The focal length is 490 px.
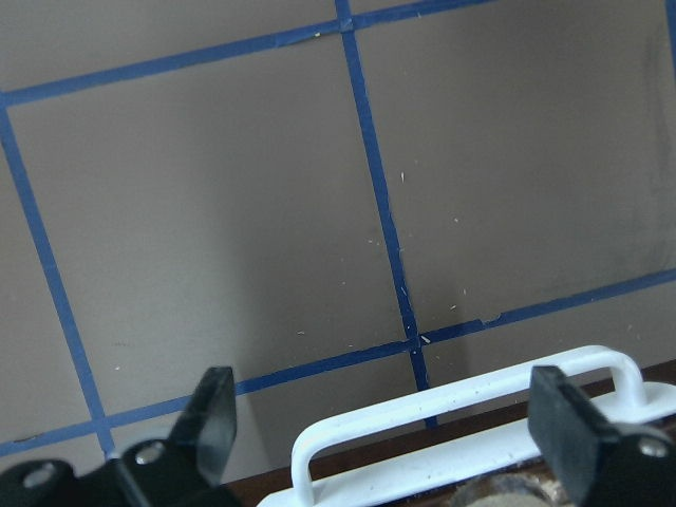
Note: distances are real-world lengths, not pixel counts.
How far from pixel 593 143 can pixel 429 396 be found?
0.253 metres

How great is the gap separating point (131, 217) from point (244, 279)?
90 millimetres

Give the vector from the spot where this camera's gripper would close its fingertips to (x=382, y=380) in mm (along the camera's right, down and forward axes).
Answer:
(16, 60, 221)

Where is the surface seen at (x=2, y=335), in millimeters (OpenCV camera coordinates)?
(-245, 59, 350)

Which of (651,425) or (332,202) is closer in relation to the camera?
(651,425)

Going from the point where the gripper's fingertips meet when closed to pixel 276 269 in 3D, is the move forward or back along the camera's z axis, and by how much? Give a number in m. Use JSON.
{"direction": "forward", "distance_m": 0.204}

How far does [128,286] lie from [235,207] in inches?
3.75

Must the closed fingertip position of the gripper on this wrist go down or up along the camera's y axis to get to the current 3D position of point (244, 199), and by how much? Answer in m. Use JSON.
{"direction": "up", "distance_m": 0.077}

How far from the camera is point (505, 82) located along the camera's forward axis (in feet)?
1.190

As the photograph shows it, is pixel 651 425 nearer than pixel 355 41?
Yes

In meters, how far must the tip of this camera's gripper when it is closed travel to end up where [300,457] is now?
0.090

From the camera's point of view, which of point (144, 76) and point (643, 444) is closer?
point (643, 444)

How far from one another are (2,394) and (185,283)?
0.154m

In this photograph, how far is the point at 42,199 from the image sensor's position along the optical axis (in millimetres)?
342

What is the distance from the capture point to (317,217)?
361 mm

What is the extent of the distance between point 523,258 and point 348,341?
14.9 centimetres

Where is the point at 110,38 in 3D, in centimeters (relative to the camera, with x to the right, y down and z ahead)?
(-16.0, -14.5, 33.4)

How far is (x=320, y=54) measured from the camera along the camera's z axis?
1.144 feet

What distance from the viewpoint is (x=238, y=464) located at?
377 mm

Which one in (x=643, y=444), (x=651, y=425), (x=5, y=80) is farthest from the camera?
(x=5, y=80)

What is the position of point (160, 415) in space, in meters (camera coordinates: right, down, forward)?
(-0.139, 0.122, 0.367)

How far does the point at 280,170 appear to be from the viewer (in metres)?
0.355

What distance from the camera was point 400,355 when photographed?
1.244 ft

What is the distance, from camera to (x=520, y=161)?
37.1 centimetres

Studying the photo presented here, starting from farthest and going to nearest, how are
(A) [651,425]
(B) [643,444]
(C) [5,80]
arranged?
(C) [5,80], (A) [651,425], (B) [643,444]

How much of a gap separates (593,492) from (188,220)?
32.1cm

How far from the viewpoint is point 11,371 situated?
13.91 inches
